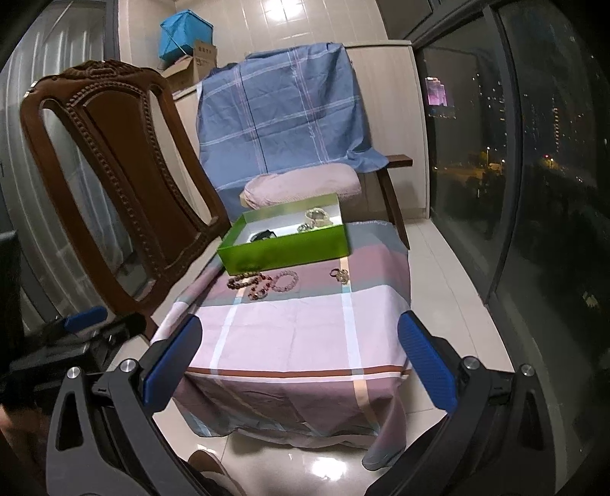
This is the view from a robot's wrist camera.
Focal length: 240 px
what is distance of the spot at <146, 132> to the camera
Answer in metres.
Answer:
The camera is 0.398 m from the spot at <146, 132>.
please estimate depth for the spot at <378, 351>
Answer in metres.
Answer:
Close to 0.274 m.
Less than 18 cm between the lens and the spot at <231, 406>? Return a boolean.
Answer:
false
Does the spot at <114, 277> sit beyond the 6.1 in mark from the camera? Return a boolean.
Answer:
true
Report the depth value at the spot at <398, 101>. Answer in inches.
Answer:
Roughly 40.1 in.
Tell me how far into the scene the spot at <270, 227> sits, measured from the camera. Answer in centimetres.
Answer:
About 66.6 cm from the camera.
